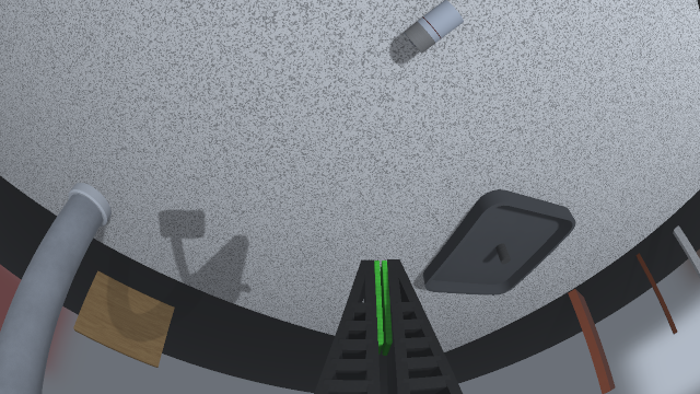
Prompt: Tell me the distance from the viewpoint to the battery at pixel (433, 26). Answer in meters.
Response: I'd say 0.22 m.

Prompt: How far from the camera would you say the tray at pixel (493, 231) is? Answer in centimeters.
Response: It's roughly 44 cm from the lens.

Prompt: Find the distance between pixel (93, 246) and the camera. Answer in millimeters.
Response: The depth is 1525 mm.

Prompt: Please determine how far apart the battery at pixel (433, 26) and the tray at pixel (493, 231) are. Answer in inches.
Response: About 13 in, straight-line.

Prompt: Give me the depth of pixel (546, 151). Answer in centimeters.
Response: Depth: 34 cm.

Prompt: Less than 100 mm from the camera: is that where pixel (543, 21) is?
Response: nope

